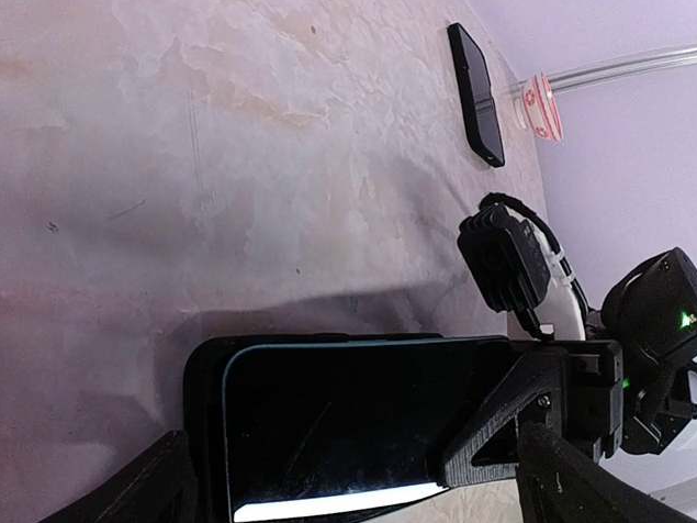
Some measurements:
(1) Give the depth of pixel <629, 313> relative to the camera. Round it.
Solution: around 20 centimeters
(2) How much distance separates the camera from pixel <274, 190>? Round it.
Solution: around 14 centimeters
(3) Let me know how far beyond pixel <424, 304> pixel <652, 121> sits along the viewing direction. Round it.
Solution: around 32 centimeters
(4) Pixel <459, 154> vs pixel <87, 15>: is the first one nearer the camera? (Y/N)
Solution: N
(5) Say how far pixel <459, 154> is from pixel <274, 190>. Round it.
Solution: around 20 centimeters
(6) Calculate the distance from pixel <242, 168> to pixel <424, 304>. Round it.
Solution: around 14 centimeters
